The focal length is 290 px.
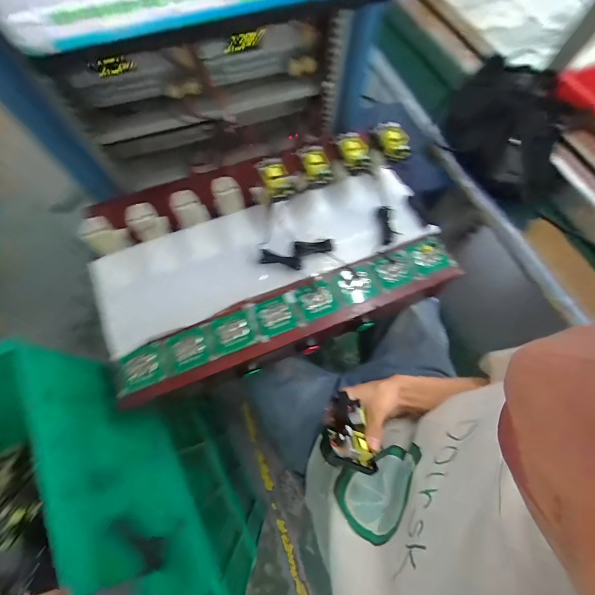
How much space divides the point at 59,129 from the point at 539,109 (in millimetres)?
893

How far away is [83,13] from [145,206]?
0.233 meters

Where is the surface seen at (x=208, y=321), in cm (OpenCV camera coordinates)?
(-14.7, 4.0, 47.5)

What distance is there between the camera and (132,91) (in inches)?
20.33

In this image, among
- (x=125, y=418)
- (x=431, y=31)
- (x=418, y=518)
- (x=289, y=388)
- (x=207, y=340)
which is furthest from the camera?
(x=431, y=31)

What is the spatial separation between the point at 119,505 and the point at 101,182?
56.6 cm

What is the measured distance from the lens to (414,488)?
329 mm

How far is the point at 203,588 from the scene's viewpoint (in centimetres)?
49.0

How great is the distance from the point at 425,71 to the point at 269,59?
14.62 inches

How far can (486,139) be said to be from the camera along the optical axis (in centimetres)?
62.7

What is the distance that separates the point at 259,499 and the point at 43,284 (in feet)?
5.083

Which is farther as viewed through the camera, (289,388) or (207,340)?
(289,388)

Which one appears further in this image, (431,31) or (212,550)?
(431,31)

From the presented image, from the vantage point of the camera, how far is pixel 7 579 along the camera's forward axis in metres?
0.461

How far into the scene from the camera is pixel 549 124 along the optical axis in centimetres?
56.9

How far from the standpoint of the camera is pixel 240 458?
3.394 ft

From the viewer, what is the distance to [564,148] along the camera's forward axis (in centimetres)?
55.1

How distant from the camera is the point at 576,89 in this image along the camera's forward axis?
0.568 metres

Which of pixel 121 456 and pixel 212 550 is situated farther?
pixel 212 550

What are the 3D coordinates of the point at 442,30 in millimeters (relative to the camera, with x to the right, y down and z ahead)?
(366, -672, 724)

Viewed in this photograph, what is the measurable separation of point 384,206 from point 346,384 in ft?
1.310

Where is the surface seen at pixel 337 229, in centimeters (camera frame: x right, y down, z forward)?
(7.5, -12.9, 54.0)

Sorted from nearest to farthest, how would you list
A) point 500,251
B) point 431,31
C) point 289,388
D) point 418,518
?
point 418,518 < point 289,388 < point 431,31 < point 500,251
